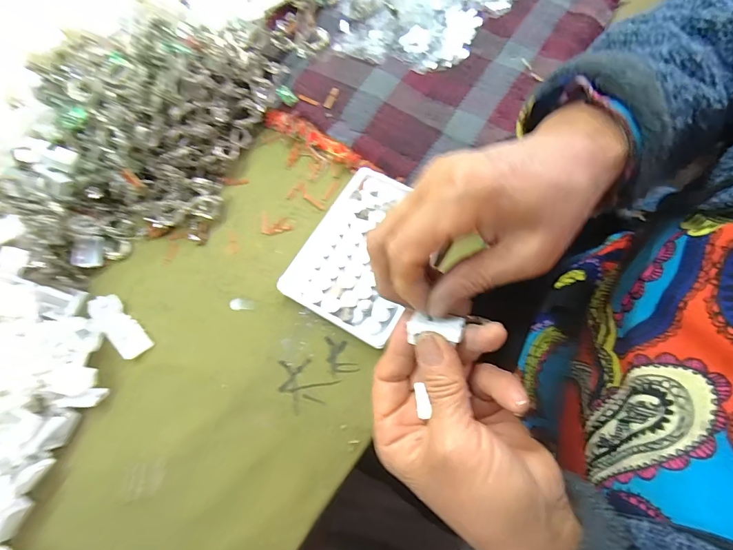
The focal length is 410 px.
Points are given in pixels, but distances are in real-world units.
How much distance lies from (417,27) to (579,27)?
0.15 meters

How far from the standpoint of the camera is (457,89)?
0.37 m

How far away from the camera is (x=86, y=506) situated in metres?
0.28

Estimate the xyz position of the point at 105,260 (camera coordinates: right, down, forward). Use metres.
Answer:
(-0.223, -0.012, 0.348)

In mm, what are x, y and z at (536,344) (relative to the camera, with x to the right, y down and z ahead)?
(165, 68, 397)

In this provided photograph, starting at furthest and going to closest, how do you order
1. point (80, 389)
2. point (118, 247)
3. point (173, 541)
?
point (118, 247) > point (80, 389) > point (173, 541)

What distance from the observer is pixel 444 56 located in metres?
0.39

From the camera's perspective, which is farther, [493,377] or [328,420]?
[328,420]

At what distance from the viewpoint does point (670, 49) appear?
0.22 metres

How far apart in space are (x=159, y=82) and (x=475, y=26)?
0.29m

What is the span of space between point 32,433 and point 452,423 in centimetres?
28.3

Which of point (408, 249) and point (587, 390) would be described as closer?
point (408, 249)

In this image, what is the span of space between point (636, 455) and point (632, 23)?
0.25m

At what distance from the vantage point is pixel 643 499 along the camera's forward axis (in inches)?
8.55

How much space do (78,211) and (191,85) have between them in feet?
0.47

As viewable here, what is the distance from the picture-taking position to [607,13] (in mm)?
402

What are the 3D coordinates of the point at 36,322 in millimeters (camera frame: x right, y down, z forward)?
(-240, 34, 297)

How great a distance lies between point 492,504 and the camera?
181mm

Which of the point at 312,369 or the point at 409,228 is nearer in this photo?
the point at 409,228

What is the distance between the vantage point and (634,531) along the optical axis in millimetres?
197

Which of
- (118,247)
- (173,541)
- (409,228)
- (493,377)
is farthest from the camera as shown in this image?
(118,247)

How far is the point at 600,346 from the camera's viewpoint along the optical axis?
28.8 cm

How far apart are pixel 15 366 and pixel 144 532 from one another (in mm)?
144
